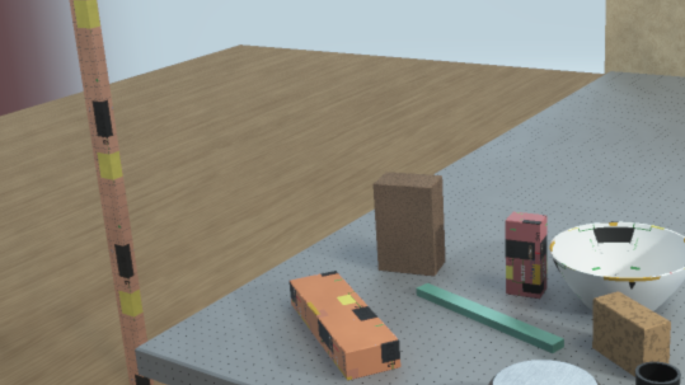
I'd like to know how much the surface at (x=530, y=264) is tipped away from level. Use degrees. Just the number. 90
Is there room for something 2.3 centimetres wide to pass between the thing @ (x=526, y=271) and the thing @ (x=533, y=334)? yes
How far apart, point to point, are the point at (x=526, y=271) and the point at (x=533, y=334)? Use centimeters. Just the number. 9.3
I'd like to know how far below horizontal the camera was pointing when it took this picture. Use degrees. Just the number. 20
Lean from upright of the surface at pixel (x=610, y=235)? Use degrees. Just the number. 24
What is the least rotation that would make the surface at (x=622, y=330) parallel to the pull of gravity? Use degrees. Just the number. 0
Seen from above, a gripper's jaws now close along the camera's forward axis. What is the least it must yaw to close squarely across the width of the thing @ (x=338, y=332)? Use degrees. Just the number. 70
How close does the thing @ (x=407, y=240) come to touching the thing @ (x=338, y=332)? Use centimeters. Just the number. 6.7
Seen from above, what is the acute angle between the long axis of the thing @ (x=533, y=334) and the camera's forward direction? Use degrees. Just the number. 38
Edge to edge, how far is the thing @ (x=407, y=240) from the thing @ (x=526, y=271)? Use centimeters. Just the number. 8.1
